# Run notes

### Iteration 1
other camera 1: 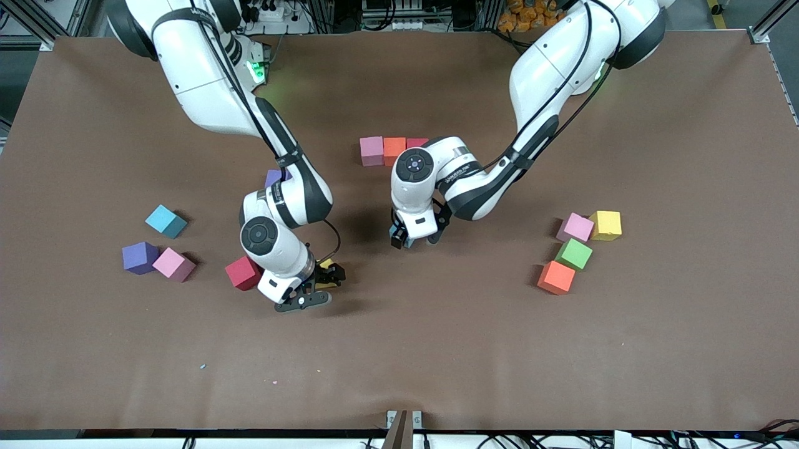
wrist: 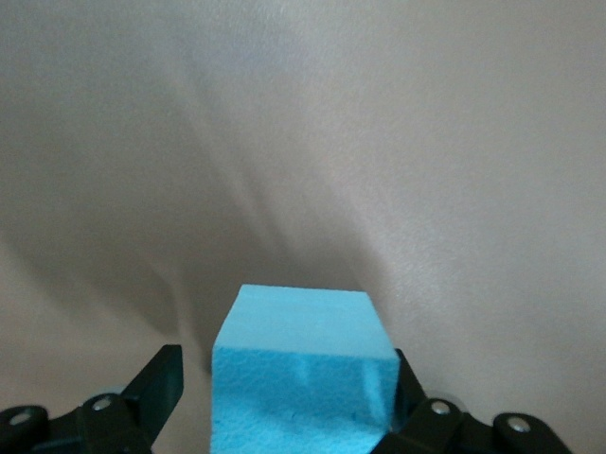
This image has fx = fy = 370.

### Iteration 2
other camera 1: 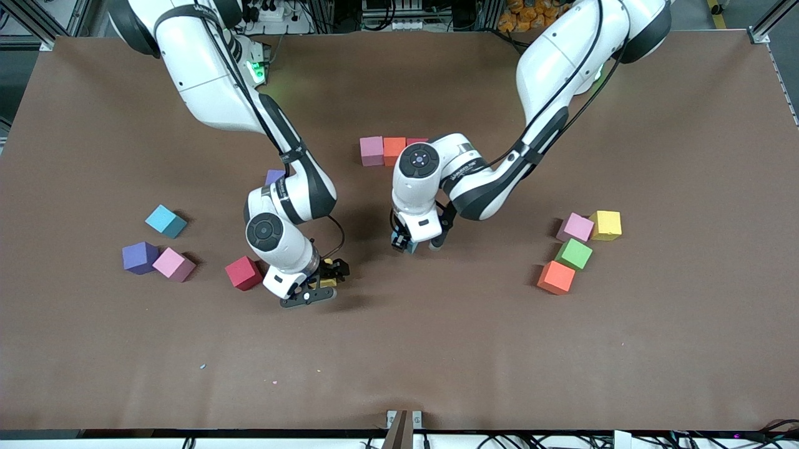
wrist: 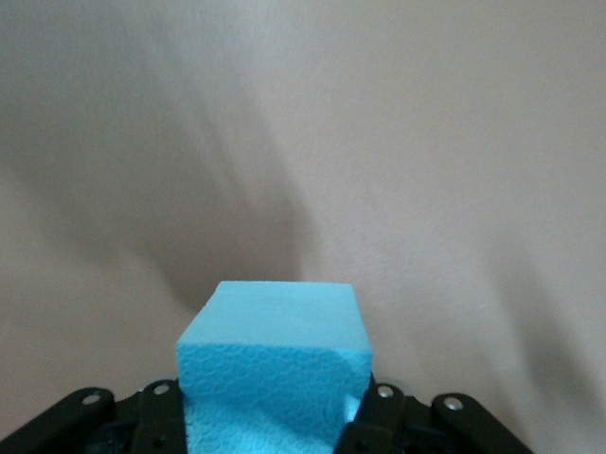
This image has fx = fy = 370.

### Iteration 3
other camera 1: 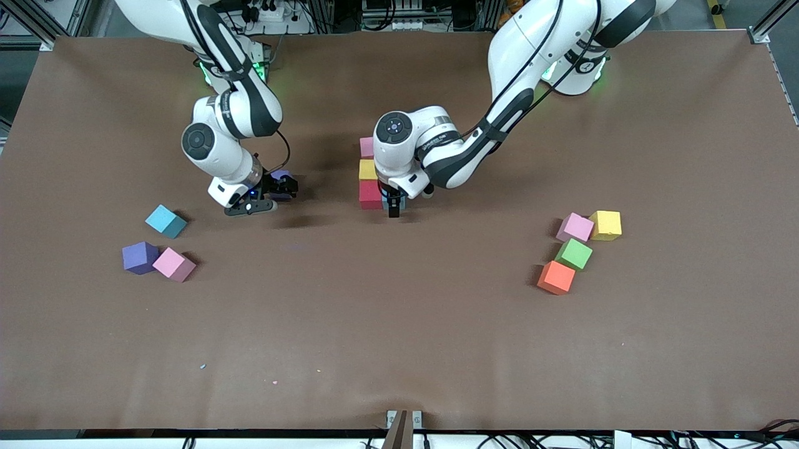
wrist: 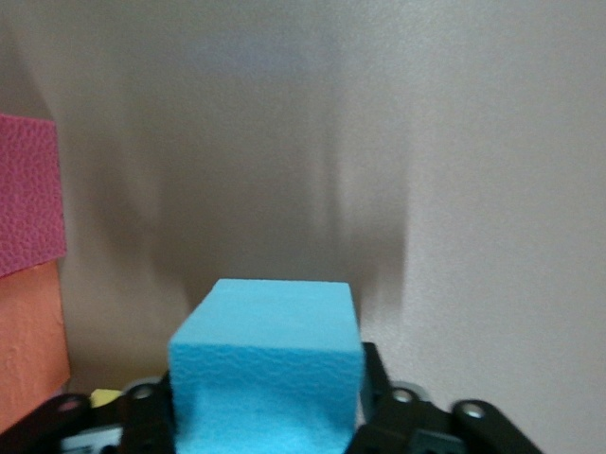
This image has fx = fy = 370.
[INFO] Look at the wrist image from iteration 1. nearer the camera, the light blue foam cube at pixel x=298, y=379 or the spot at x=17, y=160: light blue foam cube at pixel x=298, y=379
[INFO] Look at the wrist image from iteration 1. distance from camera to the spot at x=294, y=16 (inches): 6.0
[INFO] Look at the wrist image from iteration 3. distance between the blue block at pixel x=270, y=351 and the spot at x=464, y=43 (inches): 5.4
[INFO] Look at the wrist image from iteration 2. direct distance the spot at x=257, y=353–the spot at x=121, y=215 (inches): 5.5
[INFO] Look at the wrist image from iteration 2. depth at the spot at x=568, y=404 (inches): 10.0
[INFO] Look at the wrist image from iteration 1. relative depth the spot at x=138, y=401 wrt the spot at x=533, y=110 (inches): -1.8
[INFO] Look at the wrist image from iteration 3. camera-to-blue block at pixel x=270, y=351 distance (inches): 4.3
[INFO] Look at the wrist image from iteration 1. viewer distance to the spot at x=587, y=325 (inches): 7.0
